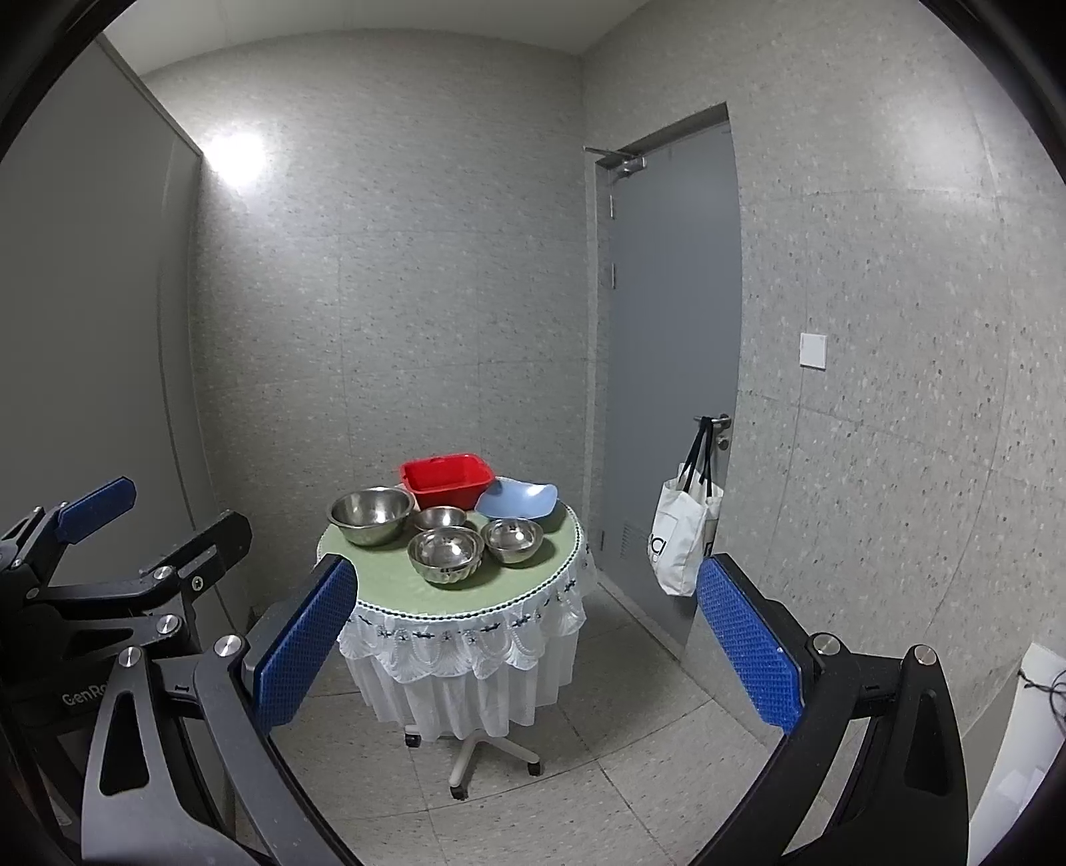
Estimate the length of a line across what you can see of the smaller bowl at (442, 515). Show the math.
True size ≈ 12.7 cm
Edge pixels: (411, 520), (466, 513)
Apparent size = √((466 − 411)² + (520 − 513)²) = 55 px
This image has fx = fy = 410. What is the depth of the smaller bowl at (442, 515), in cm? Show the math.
Depth = focal length × true size ÷ apparent size = 410 × 12.7 ÷ 55 = 94.7 cm
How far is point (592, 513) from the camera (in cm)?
216.0
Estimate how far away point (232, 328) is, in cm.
128.6
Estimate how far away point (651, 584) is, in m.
1.768
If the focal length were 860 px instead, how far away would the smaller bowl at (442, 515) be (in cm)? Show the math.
Depth = focal length × true size ÷ apparent size = 860 × 12.7 ÷ 55 = 198.6 cm
